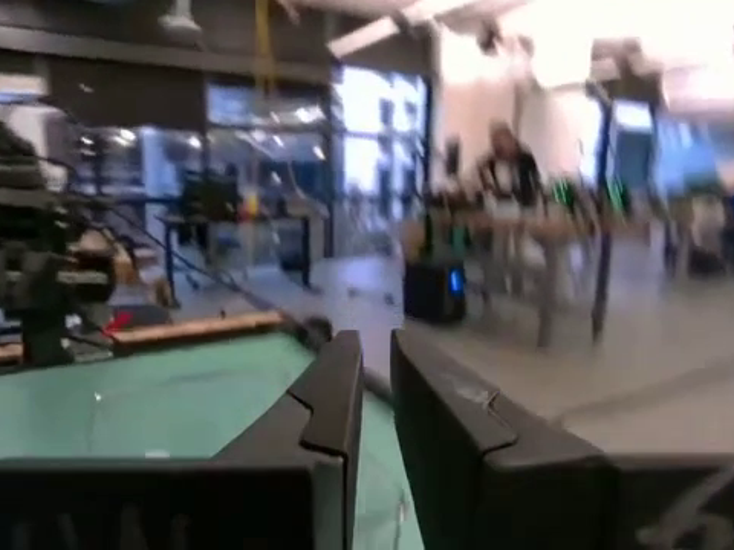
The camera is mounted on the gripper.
(1) Compare pixel (528, 168) with pixel (665, 431): which one is closer to the camera?
Solution: Pixel (665, 431).
(2) Pixel (543, 152): how much farther than pixel (23, 181)?
Solution: About 3.79 m.
(3) Pixel (479, 51) — depth?
Solution: About 4.33 m.
(4) i need the depth for pixel (479, 77)
Solution: About 4.39 m.
(5) How far does the camera sit from pixel (5, 372)?
Solution: About 0.62 m.
